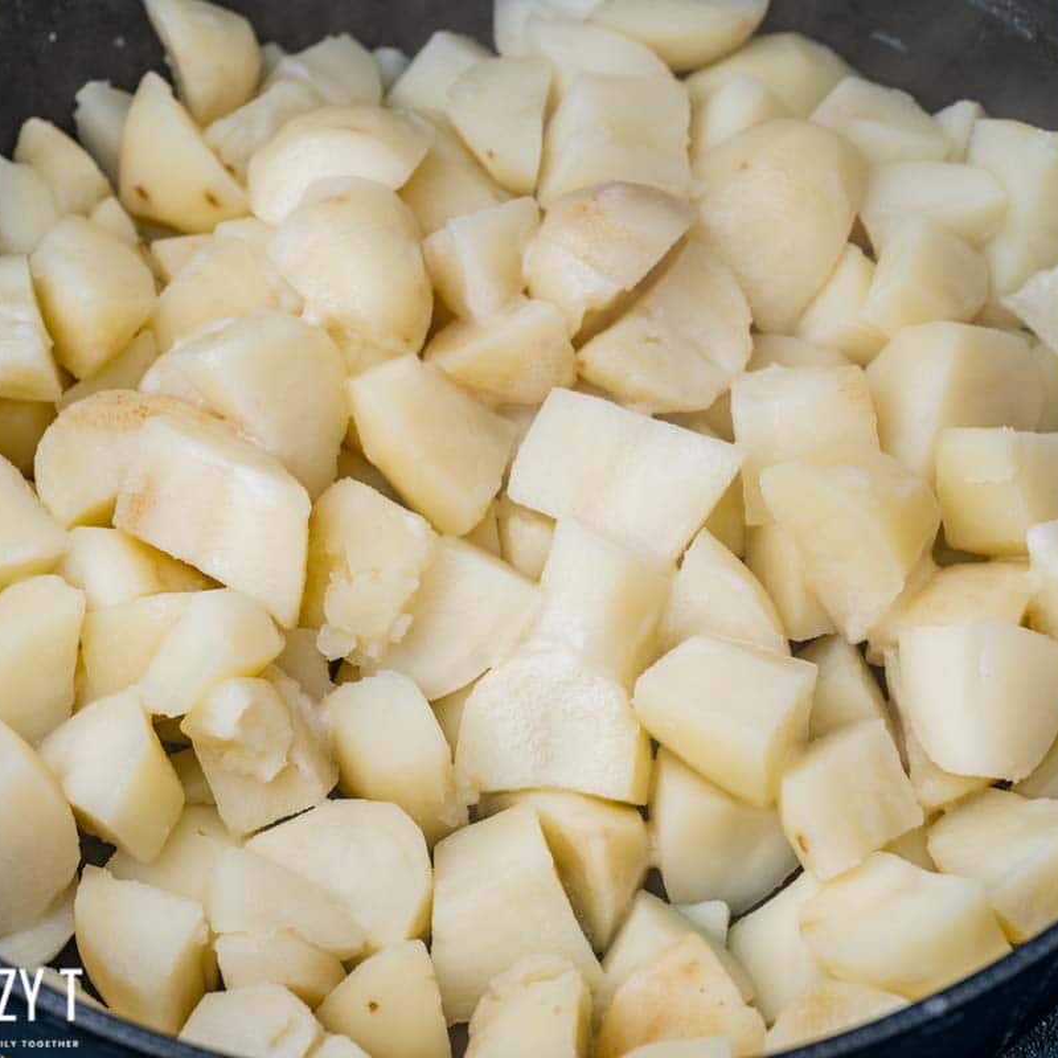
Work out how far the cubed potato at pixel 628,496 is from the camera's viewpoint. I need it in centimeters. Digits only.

43.2

